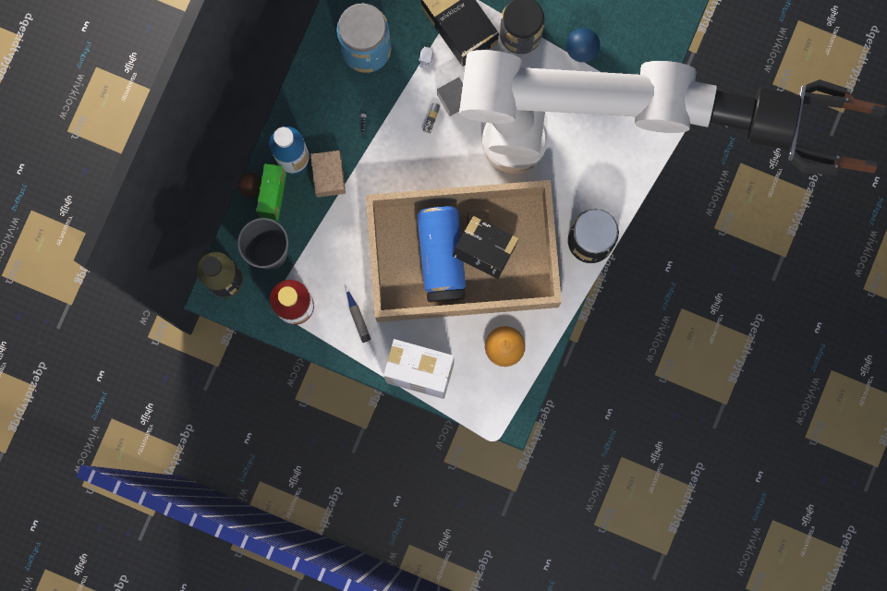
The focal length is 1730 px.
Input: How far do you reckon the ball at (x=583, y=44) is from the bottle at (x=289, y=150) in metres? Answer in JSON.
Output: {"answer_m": 0.52}
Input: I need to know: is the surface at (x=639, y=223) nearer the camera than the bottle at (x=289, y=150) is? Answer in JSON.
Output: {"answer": false}
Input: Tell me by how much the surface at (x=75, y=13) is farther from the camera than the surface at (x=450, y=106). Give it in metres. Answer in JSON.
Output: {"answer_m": 0.89}
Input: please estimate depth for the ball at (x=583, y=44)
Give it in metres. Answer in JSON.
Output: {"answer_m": 2.85}
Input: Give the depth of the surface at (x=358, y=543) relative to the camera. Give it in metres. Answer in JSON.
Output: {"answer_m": 3.61}
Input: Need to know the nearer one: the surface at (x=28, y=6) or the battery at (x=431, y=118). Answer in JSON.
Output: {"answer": "battery at (x=431, y=118)"}
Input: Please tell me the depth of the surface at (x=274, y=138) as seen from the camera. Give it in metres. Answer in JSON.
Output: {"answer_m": 2.72}
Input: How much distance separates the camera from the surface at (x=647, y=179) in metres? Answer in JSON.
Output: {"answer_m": 2.88}
